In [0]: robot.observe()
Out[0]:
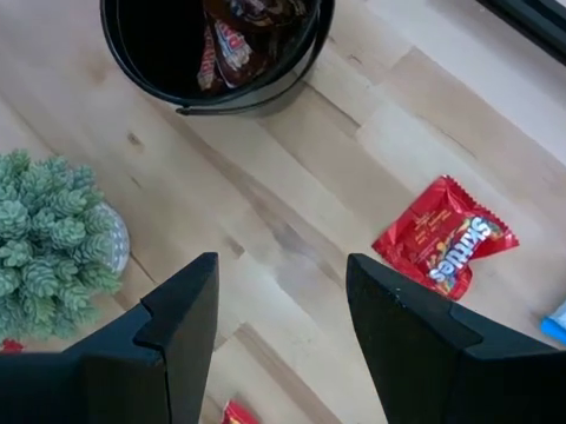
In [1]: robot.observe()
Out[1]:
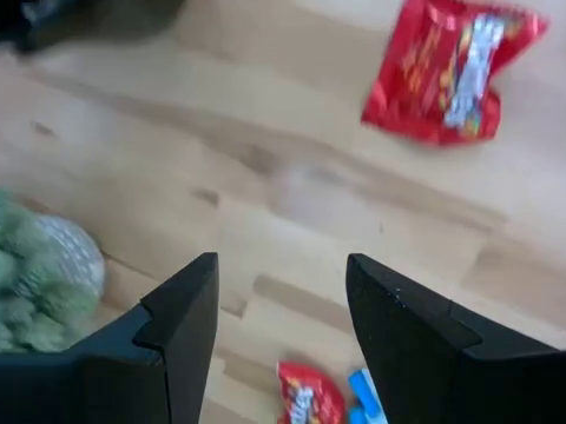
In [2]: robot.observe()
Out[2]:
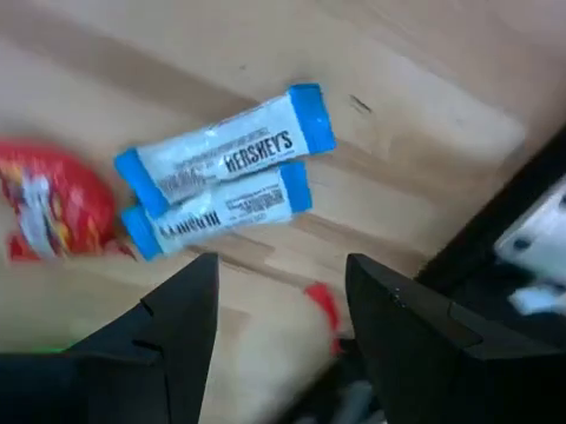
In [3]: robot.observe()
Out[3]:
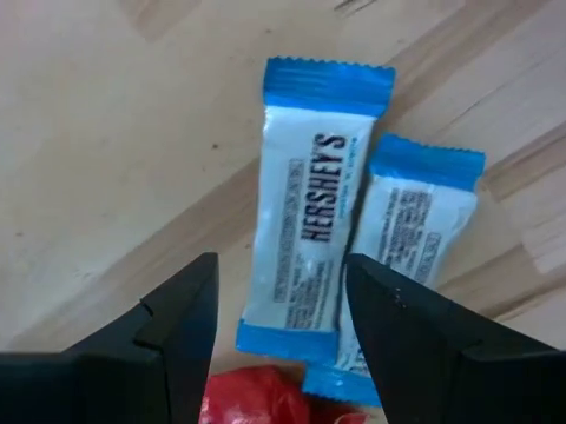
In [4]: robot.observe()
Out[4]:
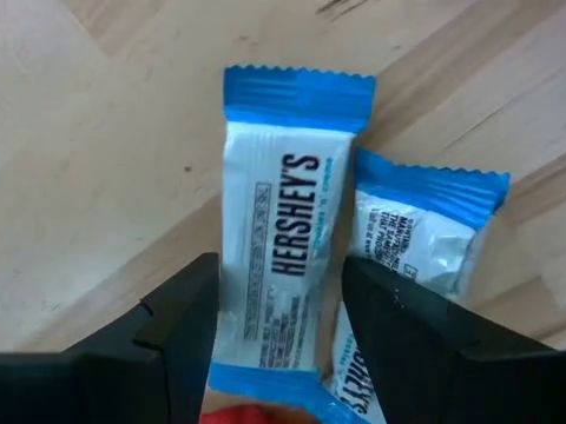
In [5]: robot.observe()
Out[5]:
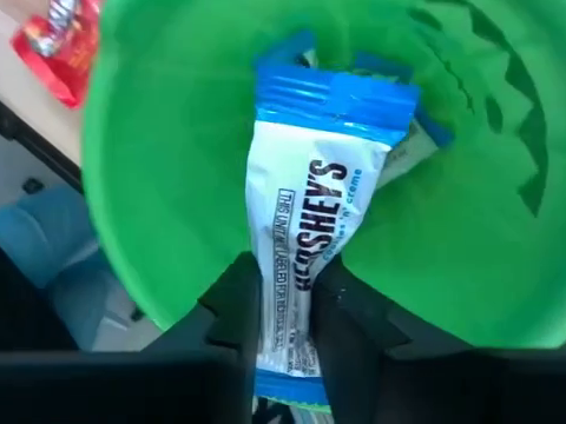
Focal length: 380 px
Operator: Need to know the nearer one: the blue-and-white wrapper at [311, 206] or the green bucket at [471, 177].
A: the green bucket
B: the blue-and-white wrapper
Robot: B
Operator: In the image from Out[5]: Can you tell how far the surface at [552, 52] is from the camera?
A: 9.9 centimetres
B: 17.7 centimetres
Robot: A
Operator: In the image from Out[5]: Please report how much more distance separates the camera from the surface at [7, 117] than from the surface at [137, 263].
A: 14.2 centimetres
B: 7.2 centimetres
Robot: A
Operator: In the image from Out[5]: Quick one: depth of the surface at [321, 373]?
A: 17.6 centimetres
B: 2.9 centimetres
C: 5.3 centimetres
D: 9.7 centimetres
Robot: D
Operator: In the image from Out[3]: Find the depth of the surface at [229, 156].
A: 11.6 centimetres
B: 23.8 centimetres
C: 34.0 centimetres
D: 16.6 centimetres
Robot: A
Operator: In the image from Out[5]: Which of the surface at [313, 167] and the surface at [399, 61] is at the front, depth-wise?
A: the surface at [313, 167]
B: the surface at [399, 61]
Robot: A
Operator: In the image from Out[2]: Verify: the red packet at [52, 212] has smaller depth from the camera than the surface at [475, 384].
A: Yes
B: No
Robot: B
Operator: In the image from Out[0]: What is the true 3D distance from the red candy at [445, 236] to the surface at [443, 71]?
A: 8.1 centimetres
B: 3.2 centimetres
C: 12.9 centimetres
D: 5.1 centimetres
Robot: C
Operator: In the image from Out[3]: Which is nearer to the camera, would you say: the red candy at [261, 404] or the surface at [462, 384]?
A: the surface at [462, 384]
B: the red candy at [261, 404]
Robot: A
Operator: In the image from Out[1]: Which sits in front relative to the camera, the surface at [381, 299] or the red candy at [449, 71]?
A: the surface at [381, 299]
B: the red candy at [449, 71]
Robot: A
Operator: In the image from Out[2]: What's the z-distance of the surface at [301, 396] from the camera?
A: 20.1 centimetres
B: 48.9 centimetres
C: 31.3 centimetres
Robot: C
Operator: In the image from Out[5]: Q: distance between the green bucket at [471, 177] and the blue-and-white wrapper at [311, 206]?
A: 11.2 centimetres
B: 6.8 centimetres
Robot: A
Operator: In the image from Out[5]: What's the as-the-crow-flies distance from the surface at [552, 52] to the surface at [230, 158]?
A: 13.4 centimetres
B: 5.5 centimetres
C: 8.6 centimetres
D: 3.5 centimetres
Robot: A
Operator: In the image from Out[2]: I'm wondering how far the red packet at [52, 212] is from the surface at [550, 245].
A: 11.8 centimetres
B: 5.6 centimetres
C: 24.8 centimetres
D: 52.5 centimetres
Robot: C
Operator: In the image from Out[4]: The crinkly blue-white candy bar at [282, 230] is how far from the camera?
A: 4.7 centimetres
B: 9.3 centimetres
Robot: B
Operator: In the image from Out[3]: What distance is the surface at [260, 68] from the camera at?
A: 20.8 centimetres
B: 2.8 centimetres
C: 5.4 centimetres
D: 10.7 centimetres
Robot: D
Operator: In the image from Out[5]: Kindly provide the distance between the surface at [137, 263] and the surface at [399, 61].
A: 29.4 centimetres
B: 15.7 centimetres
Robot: B
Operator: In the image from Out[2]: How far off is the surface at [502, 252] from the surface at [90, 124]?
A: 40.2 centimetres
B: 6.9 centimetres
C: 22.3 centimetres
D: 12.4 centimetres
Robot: C
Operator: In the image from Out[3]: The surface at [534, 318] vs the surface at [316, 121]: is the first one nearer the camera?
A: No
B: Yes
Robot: A
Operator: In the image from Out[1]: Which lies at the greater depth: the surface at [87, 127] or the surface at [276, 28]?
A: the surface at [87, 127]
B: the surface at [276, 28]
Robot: A
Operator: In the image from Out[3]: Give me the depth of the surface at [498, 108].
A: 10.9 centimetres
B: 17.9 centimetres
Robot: A
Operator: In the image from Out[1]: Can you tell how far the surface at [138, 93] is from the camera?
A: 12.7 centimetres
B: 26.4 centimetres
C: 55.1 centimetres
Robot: B
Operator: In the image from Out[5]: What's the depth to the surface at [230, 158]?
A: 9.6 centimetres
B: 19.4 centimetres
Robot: B
